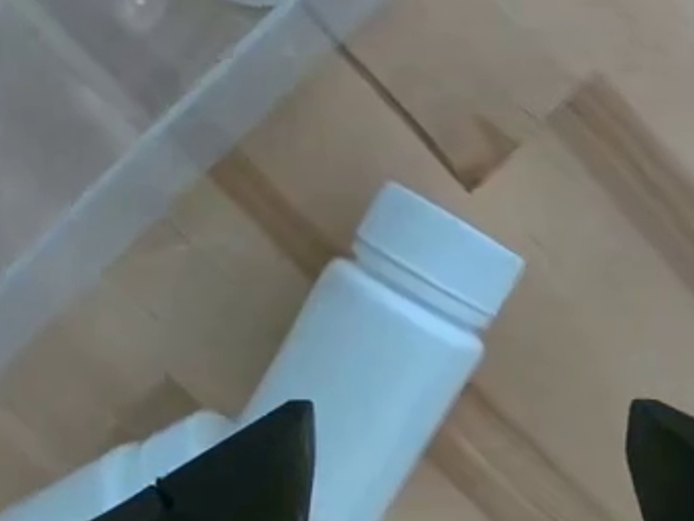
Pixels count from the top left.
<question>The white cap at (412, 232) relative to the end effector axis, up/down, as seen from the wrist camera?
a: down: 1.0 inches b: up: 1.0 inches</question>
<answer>b</answer>
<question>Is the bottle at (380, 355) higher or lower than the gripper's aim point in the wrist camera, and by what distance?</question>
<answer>Up: 0.1 inches.</answer>
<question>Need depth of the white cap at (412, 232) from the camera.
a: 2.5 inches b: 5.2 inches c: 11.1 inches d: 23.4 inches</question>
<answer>b</answer>
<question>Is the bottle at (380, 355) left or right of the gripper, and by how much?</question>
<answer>Left: 0.8 inches.</answer>
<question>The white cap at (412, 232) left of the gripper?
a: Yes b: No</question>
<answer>a</answer>
